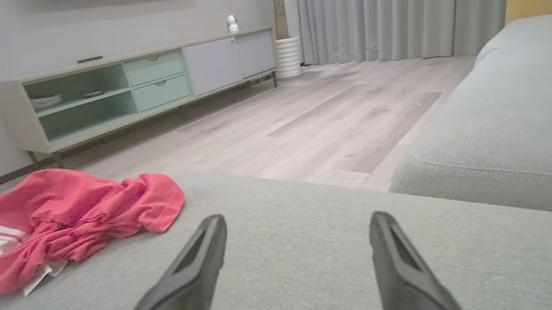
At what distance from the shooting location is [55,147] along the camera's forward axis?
5.930 ft

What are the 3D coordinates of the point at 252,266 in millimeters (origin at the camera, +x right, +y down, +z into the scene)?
(-21, 99, 309)

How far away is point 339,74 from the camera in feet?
11.010

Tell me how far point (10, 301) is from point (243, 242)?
0.235m

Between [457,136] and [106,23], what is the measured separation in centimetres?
242.5

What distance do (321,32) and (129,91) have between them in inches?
99.42

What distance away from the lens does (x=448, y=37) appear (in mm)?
3367

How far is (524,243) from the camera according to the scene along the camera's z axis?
0.906 feet

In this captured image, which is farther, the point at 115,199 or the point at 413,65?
the point at 413,65

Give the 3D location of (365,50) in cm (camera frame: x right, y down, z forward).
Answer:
(94.5, -109.4, 385.0)

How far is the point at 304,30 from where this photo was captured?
417.1 cm

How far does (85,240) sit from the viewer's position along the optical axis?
15.10 inches

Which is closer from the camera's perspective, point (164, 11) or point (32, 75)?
point (32, 75)

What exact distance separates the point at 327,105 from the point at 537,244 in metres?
2.153

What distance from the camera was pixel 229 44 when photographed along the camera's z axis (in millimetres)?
2754

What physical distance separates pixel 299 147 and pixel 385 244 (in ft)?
5.336

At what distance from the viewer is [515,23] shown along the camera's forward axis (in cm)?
202.6

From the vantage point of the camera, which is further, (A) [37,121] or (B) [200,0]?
(B) [200,0]

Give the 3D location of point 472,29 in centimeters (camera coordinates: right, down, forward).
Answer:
(177.0, -113.1, 324.3)

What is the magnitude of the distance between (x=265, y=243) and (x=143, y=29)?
264.5 cm

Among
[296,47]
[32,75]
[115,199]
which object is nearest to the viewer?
[115,199]

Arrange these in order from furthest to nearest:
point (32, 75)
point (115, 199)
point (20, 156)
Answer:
1. point (20, 156)
2. point (32, 75)
3. point (115, 199)

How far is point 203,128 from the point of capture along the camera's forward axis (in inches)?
92.53
